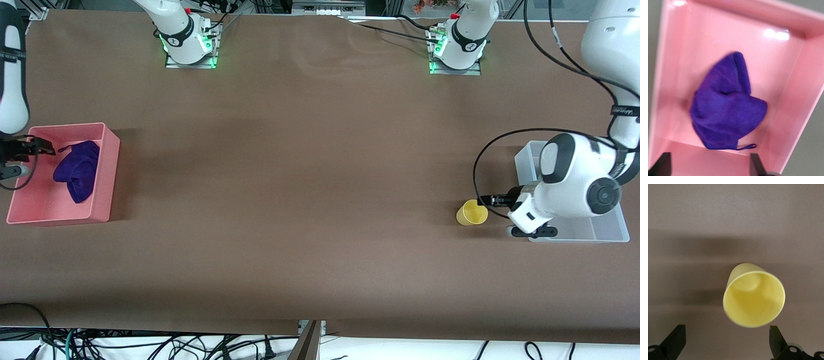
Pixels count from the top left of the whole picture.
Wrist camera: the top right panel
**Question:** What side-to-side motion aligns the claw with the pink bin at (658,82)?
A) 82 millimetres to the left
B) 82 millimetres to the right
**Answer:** A

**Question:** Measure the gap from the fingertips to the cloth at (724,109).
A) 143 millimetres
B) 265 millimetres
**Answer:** A

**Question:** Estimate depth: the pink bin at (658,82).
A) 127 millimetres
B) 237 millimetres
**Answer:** B

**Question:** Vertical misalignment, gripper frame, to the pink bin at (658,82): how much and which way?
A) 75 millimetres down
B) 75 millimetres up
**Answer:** B

